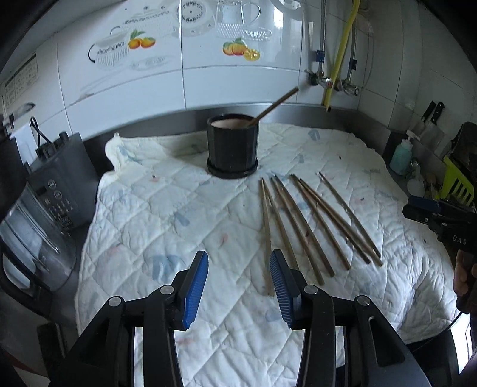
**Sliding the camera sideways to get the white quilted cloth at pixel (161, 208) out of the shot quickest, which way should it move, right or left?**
right

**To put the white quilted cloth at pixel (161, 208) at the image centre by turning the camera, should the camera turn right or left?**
left

